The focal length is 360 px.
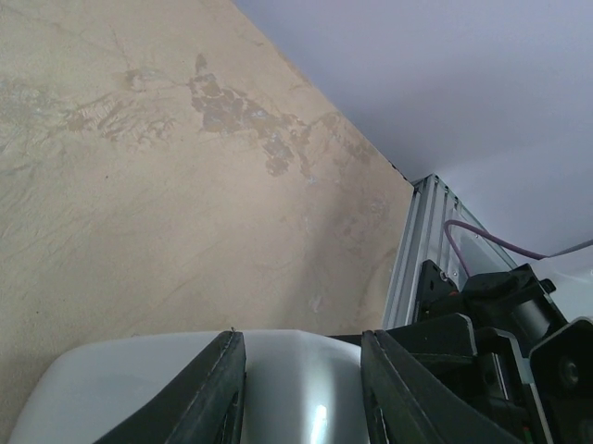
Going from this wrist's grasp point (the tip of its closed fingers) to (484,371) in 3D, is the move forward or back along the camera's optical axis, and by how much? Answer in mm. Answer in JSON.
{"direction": "forward", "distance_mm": 57}

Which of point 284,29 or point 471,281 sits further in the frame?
point 284,29

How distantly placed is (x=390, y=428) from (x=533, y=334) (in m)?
0.341

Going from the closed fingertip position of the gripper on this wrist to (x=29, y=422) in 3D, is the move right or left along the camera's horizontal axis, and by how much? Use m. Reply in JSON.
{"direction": "left", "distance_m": 0.141}

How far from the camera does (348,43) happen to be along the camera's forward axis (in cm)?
56.7

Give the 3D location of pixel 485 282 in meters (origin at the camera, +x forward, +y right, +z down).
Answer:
(0.382, 0.200, 0.063)

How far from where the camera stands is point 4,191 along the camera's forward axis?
0.240 metres

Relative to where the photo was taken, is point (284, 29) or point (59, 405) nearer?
point (59, 405)

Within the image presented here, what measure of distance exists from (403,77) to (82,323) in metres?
0.550

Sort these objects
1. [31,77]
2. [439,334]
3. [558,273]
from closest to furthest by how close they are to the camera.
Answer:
[439,334], [31,77], [558,273]

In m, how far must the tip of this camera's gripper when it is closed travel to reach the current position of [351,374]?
0.016

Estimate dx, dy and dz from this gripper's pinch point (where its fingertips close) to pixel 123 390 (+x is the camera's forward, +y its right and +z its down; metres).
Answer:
(0.052, -0.073, 0.035)

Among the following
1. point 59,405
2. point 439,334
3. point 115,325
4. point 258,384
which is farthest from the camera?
point 115,325

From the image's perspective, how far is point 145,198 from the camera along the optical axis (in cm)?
30.2

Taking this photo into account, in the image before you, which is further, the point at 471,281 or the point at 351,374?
the point at 471,281

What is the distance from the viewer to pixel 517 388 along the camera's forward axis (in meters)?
0.150

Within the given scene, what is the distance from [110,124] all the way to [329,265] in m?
0.255

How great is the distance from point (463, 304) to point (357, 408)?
35.0 cm

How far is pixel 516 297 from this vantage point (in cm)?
34.4

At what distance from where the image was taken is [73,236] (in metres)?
0.254

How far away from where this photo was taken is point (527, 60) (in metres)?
0.511

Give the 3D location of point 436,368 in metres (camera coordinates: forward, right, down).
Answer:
(0.151, 0.058, 0.061)

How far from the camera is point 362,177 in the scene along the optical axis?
529mm

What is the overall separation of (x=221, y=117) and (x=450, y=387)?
345mm

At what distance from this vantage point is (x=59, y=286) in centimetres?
23.6

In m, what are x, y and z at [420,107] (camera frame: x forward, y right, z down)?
(0.601, 0.204, -0.193)

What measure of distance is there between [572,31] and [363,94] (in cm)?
29.0
